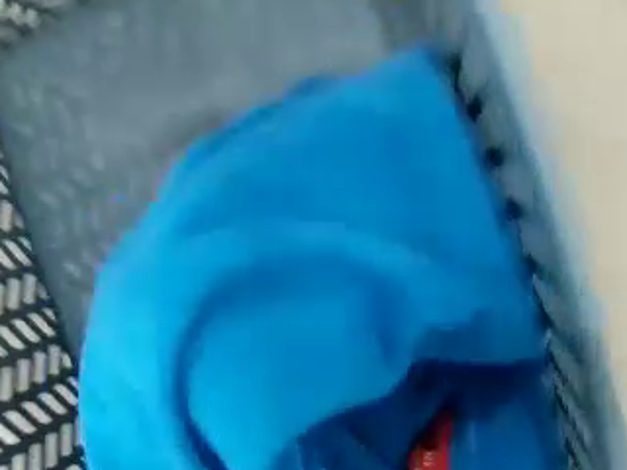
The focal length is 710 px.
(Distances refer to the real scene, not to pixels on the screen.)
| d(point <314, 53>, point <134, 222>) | 11 cm |
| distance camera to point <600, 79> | 27 cm |
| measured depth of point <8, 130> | 31 cm |
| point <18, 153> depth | 31 cm |
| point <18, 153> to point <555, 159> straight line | 25 cm |
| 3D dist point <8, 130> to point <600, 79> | 26 cm |
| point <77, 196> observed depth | 31 cm |
